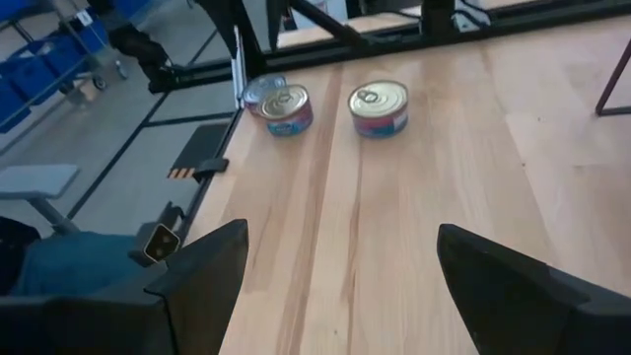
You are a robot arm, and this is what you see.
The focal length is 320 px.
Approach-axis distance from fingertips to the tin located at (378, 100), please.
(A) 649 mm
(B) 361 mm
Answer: (B) 361 mm
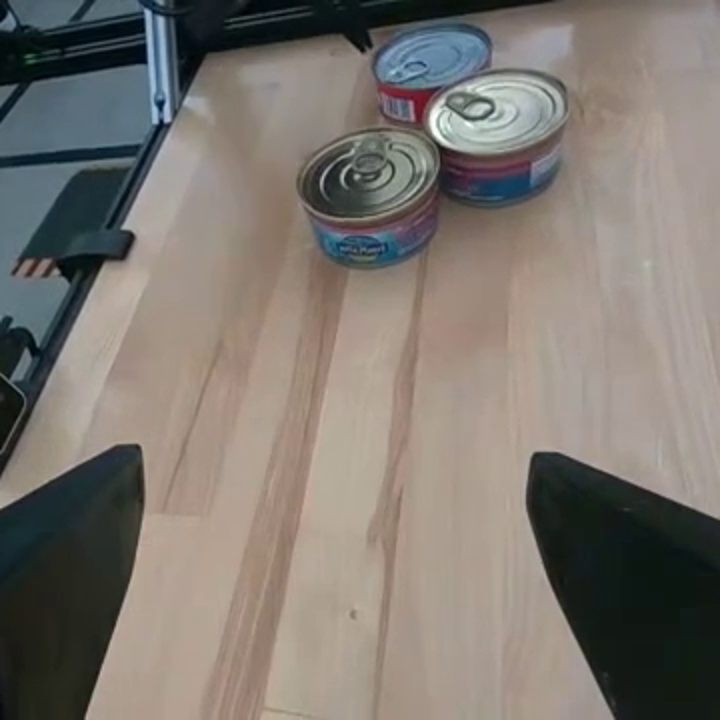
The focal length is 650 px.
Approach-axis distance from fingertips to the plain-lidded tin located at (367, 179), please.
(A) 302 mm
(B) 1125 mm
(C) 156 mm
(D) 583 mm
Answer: (A) 302 mm
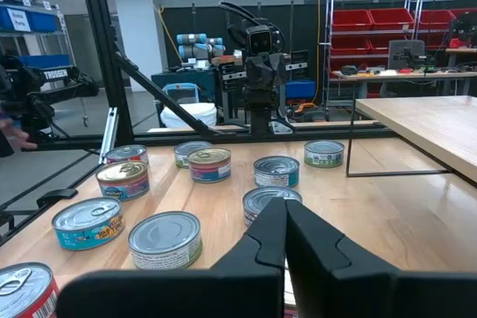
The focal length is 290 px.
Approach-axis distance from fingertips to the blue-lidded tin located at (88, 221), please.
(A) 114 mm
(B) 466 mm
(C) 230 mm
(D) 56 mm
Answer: (C) 230 mm
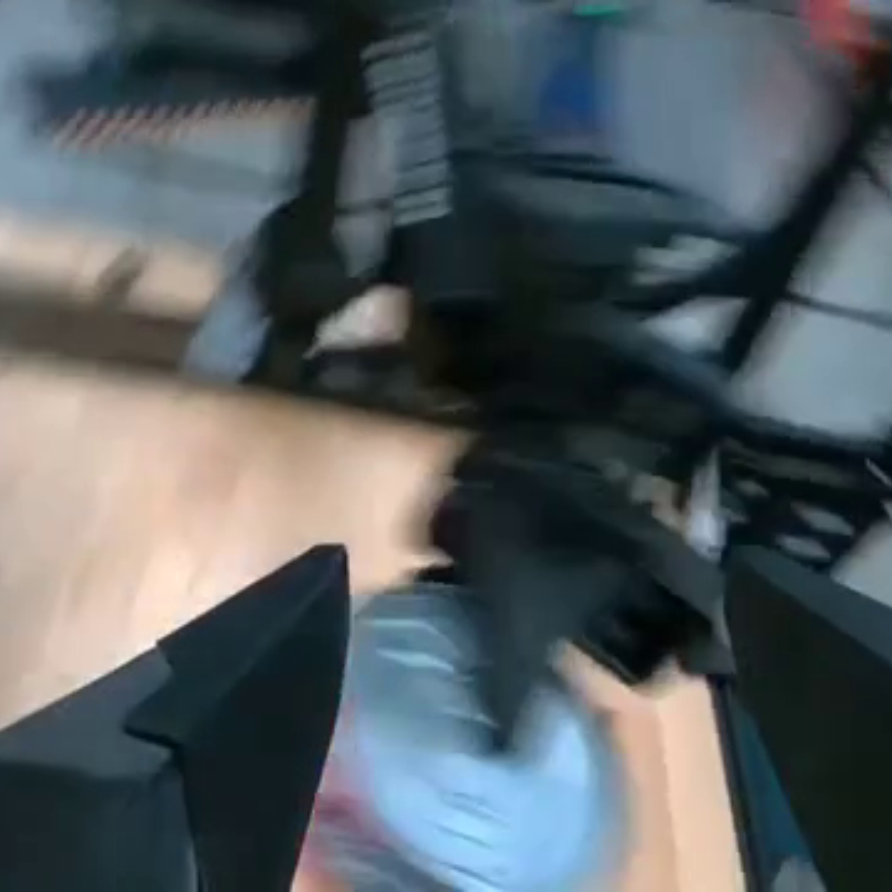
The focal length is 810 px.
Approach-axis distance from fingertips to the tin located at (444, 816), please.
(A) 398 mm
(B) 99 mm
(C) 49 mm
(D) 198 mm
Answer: (C) 49 mm
